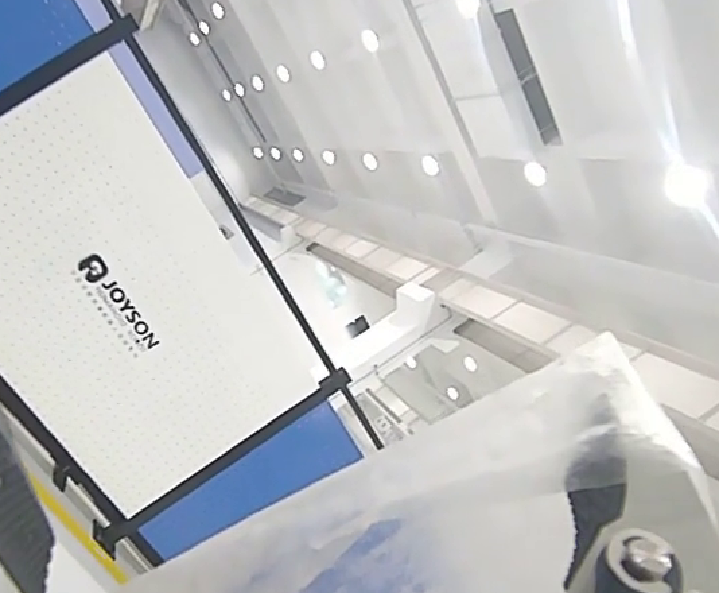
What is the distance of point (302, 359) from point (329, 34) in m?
11.661

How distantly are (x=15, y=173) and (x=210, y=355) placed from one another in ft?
3.007

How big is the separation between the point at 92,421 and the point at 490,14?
9181mm

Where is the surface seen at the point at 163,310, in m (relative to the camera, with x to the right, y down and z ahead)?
(-0.701, 0.048, 2.273)

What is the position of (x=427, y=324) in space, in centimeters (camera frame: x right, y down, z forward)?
(137.6, 56.6, 1327.4)

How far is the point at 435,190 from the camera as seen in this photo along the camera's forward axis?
1319.4cm

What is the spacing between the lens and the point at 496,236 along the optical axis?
12.359 meters

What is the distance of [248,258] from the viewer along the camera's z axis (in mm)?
2338

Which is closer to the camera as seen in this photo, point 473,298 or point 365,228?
point 473,298

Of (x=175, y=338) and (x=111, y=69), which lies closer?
(x=111, y=69)

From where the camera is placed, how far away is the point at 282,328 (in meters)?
2.444

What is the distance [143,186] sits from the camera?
2.146 m

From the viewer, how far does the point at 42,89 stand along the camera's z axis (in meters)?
1.966

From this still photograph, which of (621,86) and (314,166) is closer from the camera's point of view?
(621,86)

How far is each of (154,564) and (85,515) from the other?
359 mm

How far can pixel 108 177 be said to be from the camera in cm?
209.8

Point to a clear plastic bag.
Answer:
(354, 561)

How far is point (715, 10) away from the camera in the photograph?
7.388 metres
